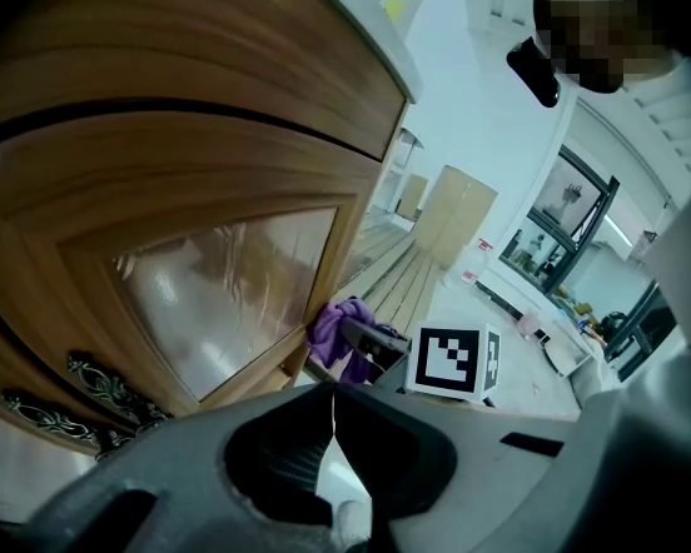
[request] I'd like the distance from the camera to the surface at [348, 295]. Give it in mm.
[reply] 786 mm
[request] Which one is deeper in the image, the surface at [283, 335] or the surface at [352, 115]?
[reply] the surface at [283, 335]
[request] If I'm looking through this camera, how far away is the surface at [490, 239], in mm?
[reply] 1778 mm
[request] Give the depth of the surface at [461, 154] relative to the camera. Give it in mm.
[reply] 1619 mm
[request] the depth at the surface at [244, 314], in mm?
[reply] 143 mm
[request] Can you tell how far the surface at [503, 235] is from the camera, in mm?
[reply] 1694 mm
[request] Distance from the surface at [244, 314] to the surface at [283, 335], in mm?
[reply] 106 mm
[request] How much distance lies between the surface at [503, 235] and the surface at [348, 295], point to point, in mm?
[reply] 1973 mm
